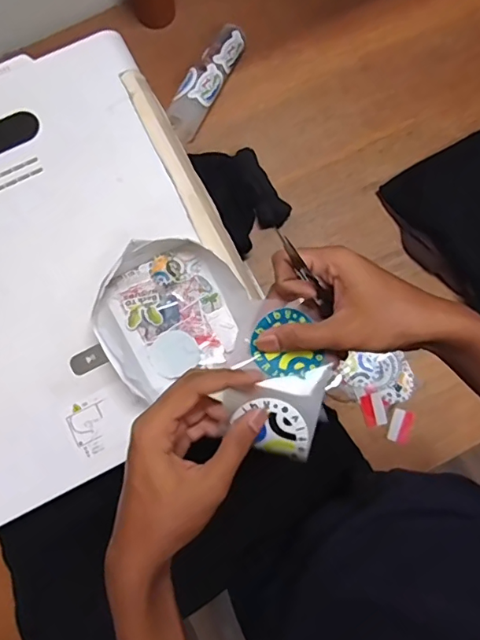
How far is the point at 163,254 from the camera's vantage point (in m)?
0.59

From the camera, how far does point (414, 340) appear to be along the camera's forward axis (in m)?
0.37

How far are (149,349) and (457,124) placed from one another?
62.3cm

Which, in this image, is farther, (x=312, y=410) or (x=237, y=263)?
(x=237, y=263)

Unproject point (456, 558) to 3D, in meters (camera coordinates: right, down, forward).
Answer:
(0.157, 0.173, 0.370)

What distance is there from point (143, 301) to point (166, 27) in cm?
55.0

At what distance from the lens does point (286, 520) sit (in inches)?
27.87

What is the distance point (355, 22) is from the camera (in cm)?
84.3

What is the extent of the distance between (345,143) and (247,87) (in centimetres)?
18.6

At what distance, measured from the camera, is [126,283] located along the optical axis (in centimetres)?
59.2

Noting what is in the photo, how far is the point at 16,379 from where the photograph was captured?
584 millimetres

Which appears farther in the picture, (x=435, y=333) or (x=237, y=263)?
(x=237, y=263)

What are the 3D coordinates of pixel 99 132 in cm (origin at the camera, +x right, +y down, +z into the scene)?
(-17.4, -23.3, 63.5)

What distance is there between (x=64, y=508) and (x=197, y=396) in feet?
1.54

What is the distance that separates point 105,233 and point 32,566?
445 millimetres

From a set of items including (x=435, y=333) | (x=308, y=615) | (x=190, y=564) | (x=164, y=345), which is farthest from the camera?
(x=190, y=564)

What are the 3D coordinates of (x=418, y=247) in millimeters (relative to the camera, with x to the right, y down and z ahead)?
(269, -110, 771)

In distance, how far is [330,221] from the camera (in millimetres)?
805

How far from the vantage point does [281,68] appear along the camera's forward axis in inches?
32.90

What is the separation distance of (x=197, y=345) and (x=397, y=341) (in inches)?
10.27

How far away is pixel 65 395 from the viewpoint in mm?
578

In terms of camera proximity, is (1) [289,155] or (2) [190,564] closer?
(2) [190,564]

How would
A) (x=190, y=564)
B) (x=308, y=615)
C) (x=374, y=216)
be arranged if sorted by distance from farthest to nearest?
(x=374, y=216) → (x=190, y=564) → (x=308, y=615)
